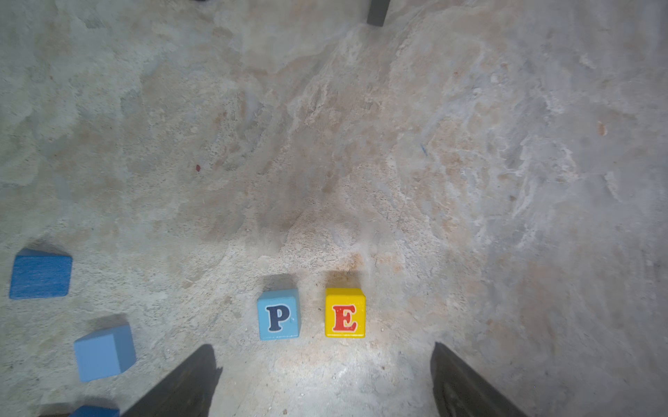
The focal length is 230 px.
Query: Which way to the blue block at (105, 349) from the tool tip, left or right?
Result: To center on the blue block at (105, 349), the arm must translate left.
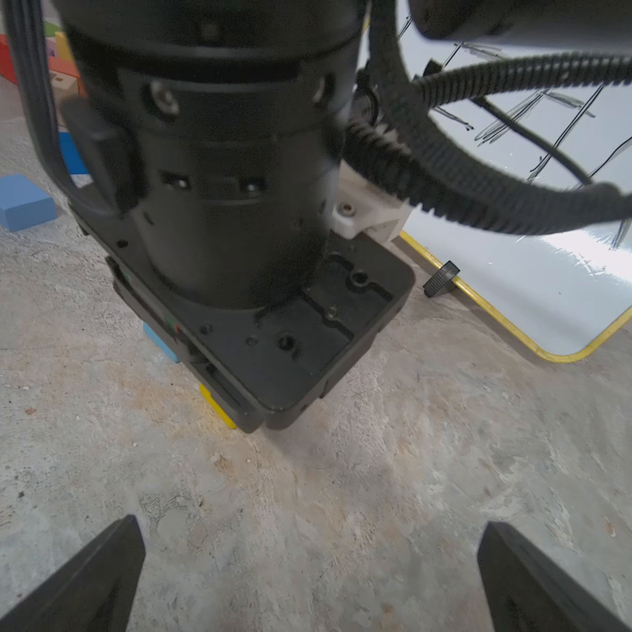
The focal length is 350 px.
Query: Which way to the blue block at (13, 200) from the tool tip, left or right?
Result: To center on the blue block at (13, 200), the arm must translate left.
